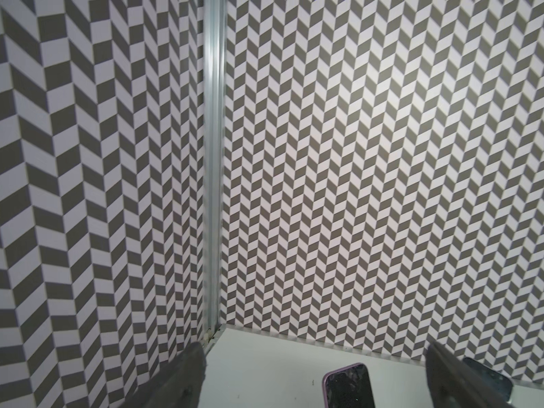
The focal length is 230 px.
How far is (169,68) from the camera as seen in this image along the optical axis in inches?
15.82

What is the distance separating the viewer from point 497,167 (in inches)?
15.63

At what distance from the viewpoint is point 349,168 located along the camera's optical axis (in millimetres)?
476

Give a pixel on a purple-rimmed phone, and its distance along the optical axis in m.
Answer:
[348, 387], 0.276 m

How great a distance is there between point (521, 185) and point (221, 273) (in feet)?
2.258

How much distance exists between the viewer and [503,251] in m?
0.416

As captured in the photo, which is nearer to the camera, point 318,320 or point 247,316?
point 318,320

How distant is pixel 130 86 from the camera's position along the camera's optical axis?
335mm

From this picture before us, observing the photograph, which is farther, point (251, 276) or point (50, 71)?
point (251, 276)

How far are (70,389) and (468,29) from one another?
0.770 meters

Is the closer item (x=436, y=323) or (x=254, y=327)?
(x=436, y=323)

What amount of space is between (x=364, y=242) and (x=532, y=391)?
1.638 ft

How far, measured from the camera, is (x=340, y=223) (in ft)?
1.658

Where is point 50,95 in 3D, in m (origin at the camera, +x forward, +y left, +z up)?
(0.254, 0.204, 0.094)

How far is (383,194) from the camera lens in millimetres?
466

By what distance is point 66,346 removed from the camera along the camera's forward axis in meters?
0.282

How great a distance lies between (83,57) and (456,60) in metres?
0.557

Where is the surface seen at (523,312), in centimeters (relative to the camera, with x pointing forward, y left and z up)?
(42.3, -56.5, -22.8)
